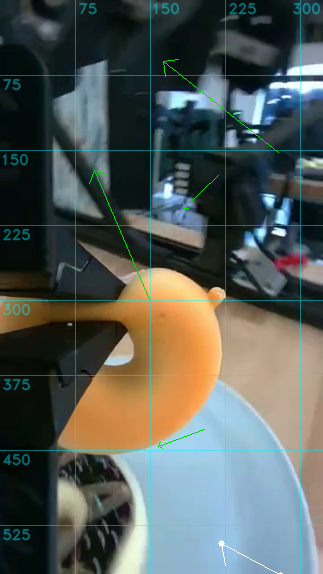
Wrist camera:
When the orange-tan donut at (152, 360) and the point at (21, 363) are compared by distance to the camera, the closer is the point at (21, 363).
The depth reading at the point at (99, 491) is 0.138 m.
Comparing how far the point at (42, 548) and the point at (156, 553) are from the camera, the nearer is the point at (42, 548).
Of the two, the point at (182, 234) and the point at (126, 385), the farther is the point at (182, 234).
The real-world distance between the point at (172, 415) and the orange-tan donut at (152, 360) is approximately 0.021 m.
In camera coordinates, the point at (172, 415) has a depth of 0.099 m.
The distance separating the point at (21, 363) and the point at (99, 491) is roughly 0.112 m.
